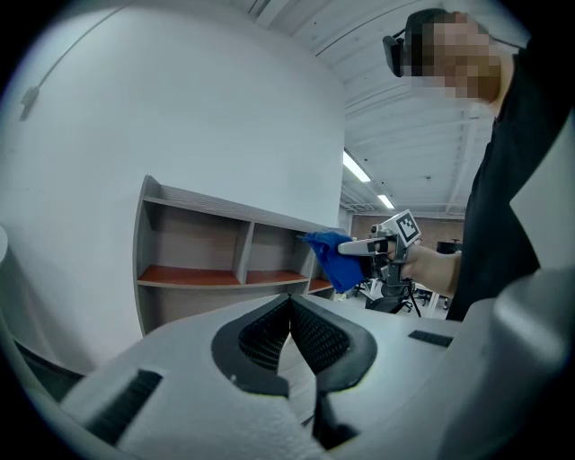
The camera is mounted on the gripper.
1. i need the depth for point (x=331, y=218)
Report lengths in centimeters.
About 87.1 centimeters
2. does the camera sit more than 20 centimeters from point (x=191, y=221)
Yes
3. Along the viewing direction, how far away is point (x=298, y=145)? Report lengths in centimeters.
About 67.3 centimeters
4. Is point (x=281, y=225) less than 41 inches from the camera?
Yes
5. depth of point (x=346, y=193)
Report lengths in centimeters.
About 409.9 centimeters
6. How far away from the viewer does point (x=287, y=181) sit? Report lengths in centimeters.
About 64.4 centimeters
